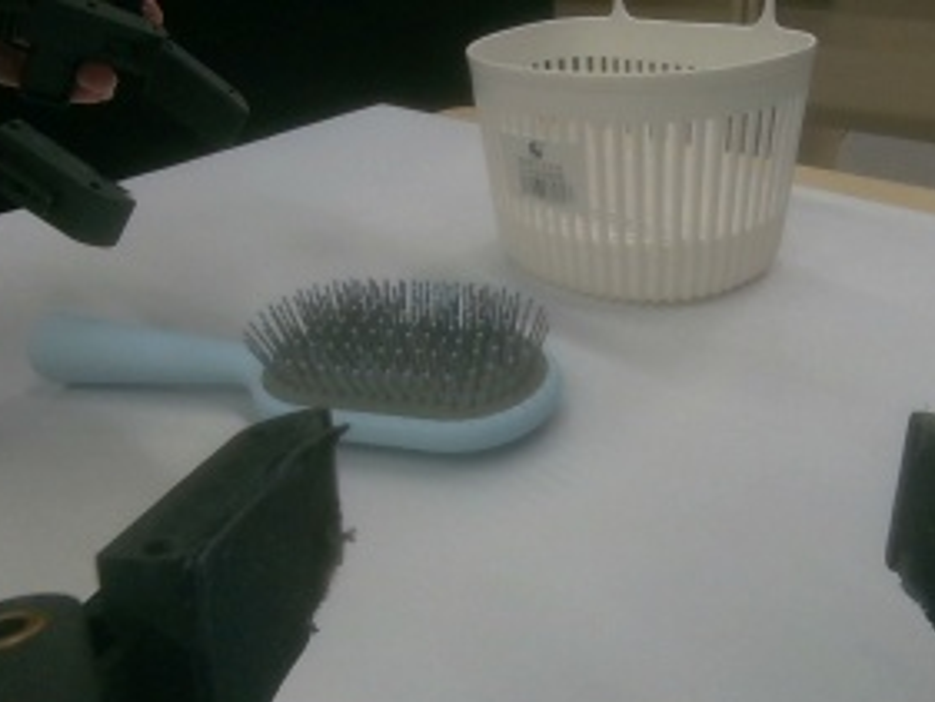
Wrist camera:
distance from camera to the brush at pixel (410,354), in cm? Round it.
approx. 25 cm
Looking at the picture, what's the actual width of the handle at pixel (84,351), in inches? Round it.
approx. 1 in
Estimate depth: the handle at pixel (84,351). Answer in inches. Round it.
approx. 11 in
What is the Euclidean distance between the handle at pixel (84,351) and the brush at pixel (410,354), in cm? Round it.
approx. 14 cm
